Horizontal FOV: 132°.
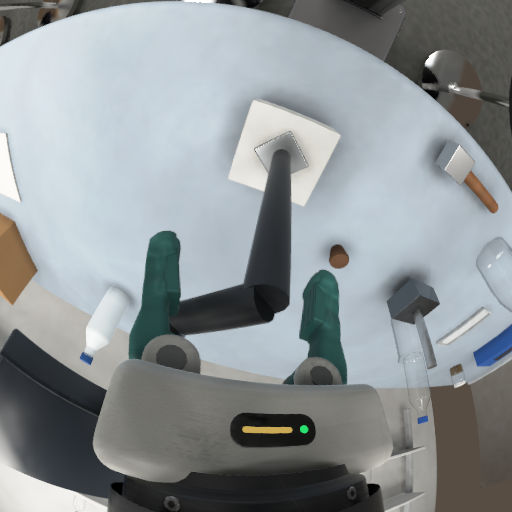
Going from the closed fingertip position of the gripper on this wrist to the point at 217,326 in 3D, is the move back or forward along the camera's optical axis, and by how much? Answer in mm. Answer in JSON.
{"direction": "back", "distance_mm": 24}

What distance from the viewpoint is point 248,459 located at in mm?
30

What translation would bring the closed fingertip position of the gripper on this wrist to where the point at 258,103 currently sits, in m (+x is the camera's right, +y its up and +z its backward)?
(0.008, 0.177, -0.087)

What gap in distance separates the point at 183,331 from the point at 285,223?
0.082 meters

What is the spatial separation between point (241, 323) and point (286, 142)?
217mm

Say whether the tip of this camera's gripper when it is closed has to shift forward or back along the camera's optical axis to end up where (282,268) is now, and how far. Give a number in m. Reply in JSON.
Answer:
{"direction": "back", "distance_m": 0.024}

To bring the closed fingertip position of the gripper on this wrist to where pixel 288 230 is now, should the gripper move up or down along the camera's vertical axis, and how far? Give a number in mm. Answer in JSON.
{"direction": "up", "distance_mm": 20}

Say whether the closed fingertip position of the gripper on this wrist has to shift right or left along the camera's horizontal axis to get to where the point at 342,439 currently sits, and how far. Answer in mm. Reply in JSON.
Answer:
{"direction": "right", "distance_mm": 25}

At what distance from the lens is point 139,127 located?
0.949 ft

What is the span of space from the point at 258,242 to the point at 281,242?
1.2 centimetres

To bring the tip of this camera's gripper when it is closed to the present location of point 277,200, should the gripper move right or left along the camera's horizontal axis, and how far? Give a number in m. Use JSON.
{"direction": "right", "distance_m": 0.019}

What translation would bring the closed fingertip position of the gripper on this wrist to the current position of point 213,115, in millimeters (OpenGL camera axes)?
(-56, 208, -151)

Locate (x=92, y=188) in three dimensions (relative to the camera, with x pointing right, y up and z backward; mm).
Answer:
(-354, 146, -377)

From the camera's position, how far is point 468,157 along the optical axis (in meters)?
0.200

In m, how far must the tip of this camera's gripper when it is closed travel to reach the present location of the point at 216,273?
0.387

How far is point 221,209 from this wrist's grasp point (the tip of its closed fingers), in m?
0.281

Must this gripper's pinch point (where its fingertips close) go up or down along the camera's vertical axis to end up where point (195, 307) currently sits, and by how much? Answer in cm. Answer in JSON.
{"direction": "down", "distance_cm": 1.9}

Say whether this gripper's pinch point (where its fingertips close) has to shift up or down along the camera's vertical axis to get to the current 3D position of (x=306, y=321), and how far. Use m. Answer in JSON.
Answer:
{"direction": "down", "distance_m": 0.025}

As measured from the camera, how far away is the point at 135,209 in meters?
0.404

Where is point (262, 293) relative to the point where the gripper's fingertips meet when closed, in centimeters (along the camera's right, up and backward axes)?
(0.8, -1.0, 2.9)
